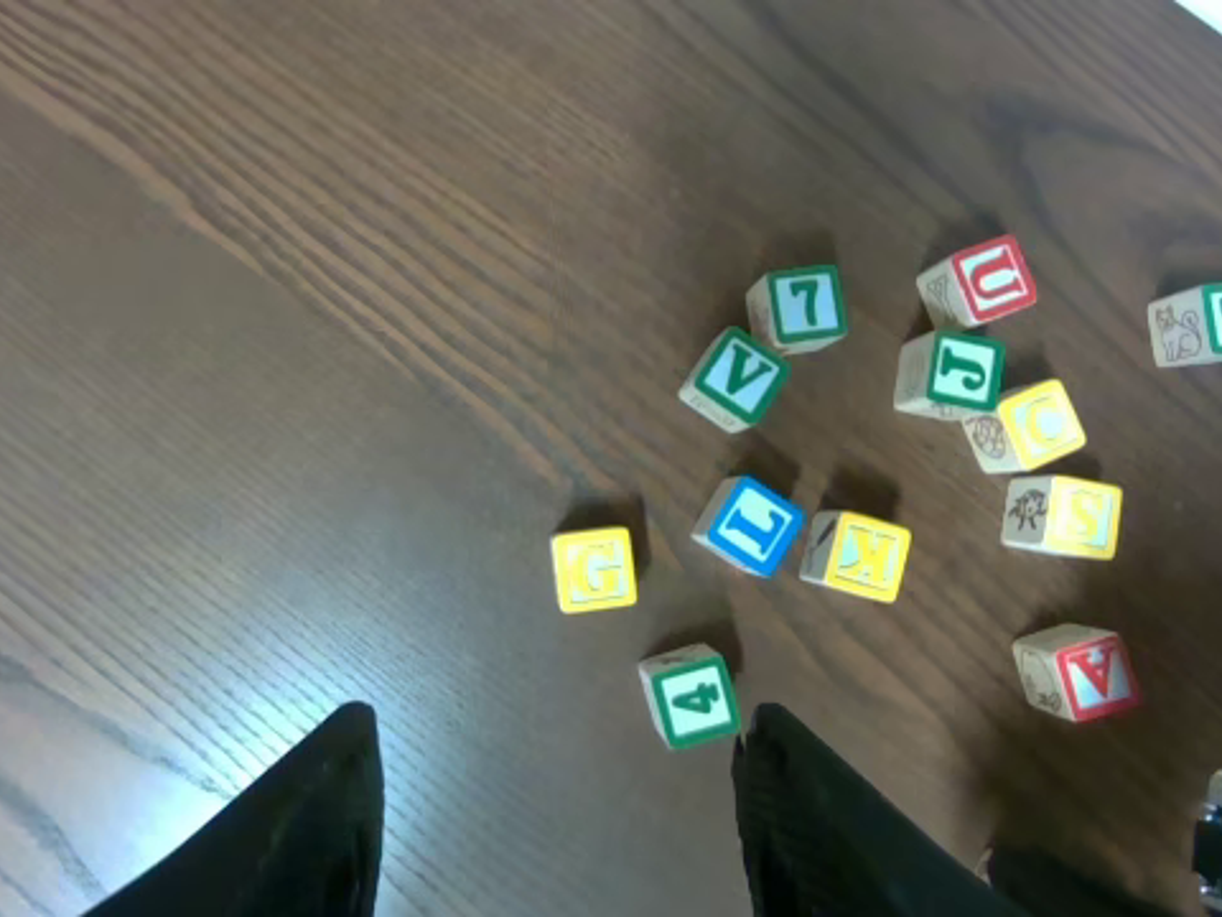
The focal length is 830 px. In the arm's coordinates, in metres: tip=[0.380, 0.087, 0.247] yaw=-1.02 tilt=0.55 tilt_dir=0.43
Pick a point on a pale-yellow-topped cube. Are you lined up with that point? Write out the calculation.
Pale-yellow-topped cube: at (594, 569)
Where the gripper would land: (506, 593)
Offset right in the image ≈ 0.033 m
Offset up in the image ≈ 0.011 m
Image right, in the arm's axes = (cos(yaw), sin(yaw)) = (cos(-1.02), sin(-1.02)) = (0.523, -0.852)
Image up, in the arm's axes = (-sin(yaw), cos(yaw)) = (0.852, 0.523)
Move = offset right × image right + offset up × image up = 0.033 × (0.523, -0.852) + 0.011 × (0.852, 0.523) = (0.027, -0.022) m
Goal = tip + move = (0.380, 0.087) + (0.027, -0.022) = (0.407, 0.065) m
Distance to move = √(0.027² + (-0.022)²) = 0.035 m
Lined up (within 0.02 m)? 0.035 ≥ 0.02, so no
